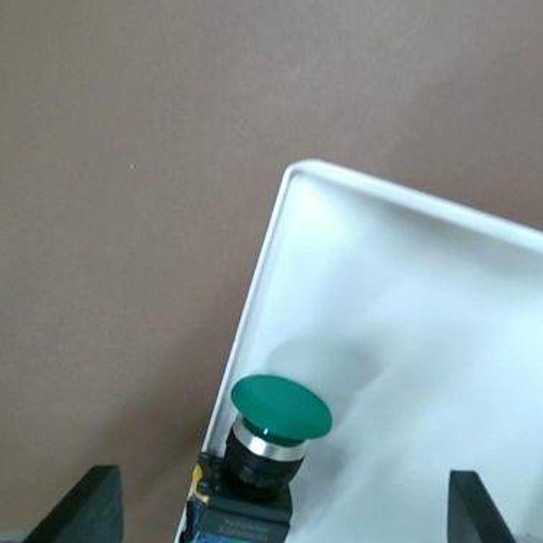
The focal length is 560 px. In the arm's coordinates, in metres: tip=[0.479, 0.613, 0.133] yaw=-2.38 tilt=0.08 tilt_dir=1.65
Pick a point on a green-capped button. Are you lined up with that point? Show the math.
Green-capped button: pixel (280, 407)
Spot straight below the gripper: (300, 430)
Error right in the picture ≈ -0.007 m
Error up in the picture ≈ 0.005 m
Picture right, in the arm's axes = (cos(yaw), sin(yaw)) = (cos(-2.38), sin(-2.38)) = (-0.724, -0.690)
Picture up, in the arm's axes = (-sin(yaw), cos(yaw)) = (0.690, -0.724)
Move = error right * picture right + error up * picture up = -0.007 * (-0.724, -0.690) + 0.005 * (0.690, -0.724) = (0.009, 0.001) m
Goal = tip + move = (0.479, 0.613) + (0.009, 0.001) = (0.488, 0.614) m
Length of the move = sqrt(0.009^2 + 0.001^2) = 0.009 m
Lined up (within 0.02 m)? 0.009 < 0.02, so yes
